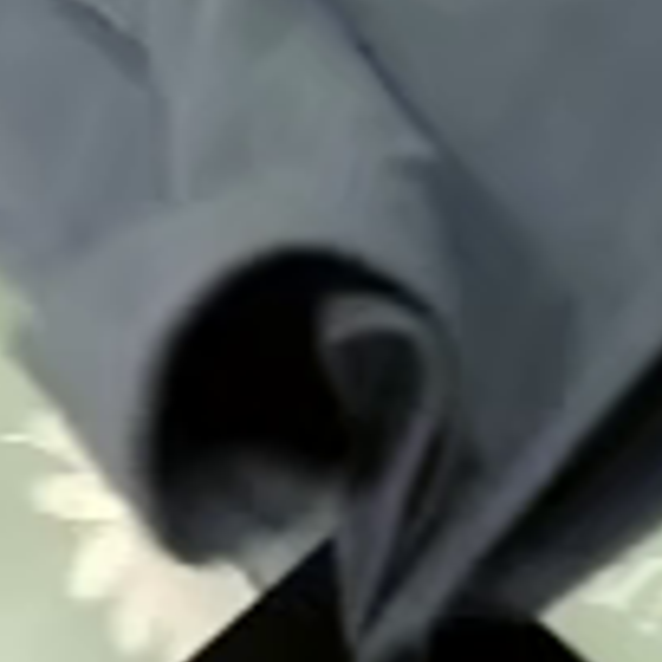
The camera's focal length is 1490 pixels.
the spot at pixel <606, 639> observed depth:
38 cm
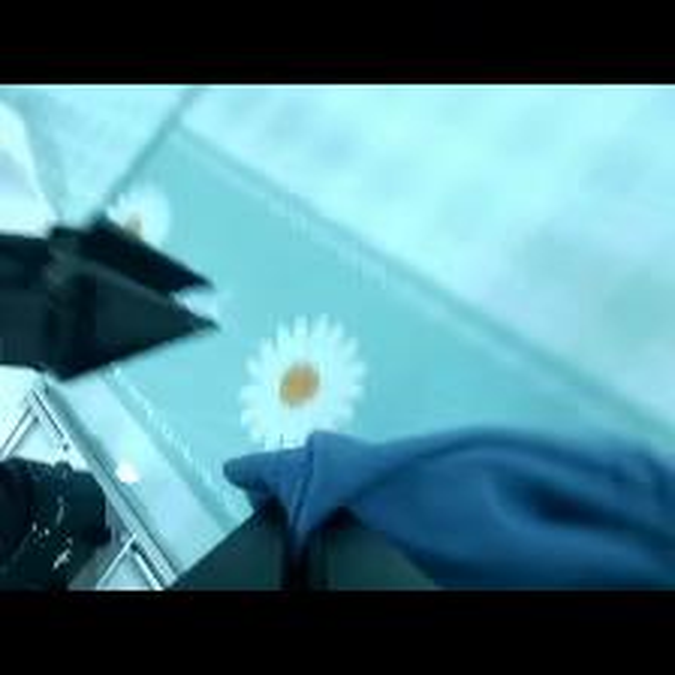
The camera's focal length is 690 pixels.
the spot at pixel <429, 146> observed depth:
58 cm
